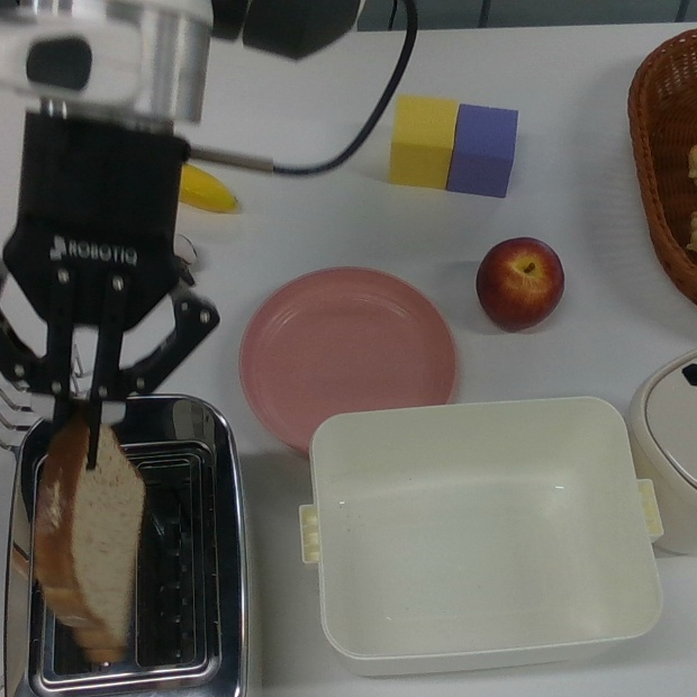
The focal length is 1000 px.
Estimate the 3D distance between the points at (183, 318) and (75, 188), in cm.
8.4
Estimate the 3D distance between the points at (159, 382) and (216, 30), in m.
0.205
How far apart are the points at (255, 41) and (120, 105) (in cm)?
13.6
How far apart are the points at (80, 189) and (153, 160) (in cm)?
3.6
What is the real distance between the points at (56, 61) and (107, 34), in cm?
2.8
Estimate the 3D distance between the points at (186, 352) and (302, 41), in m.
0.193
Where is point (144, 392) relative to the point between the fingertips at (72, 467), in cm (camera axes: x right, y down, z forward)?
4.0, -3.8, -1.4
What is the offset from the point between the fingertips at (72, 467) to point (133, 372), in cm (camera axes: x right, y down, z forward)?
3.2, -4.9, -0.3
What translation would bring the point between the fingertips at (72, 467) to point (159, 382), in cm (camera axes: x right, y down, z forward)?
4.8, -4.4, -1.3
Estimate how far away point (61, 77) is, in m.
0.419
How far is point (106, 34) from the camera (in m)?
0.429
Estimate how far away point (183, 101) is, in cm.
46.6
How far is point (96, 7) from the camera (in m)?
0.429
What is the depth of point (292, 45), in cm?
56.6
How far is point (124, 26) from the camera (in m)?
0.433
